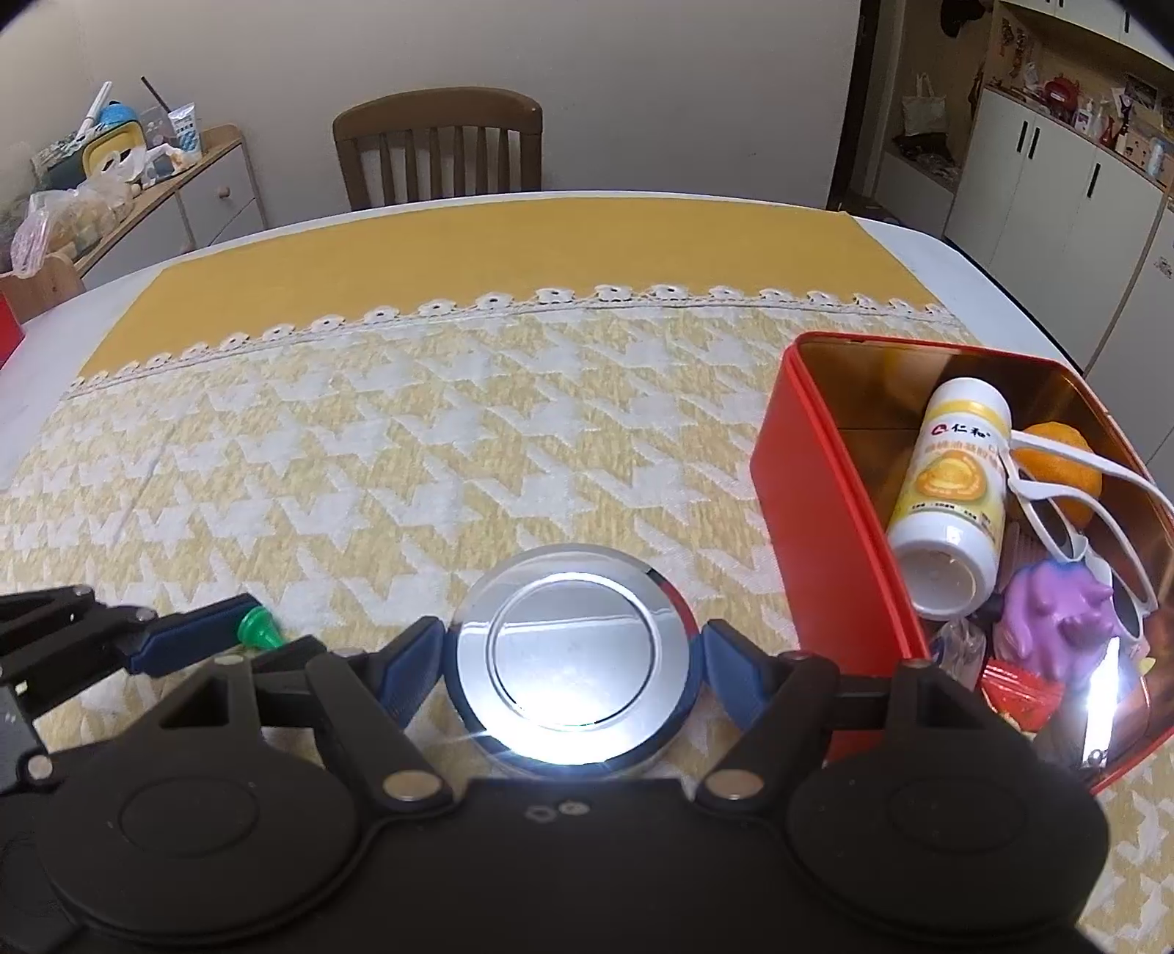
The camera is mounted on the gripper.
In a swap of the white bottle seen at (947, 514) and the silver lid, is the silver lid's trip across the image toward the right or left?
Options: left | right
right
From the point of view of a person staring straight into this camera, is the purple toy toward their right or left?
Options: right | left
left
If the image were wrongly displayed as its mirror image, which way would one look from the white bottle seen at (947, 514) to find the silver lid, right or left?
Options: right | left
right
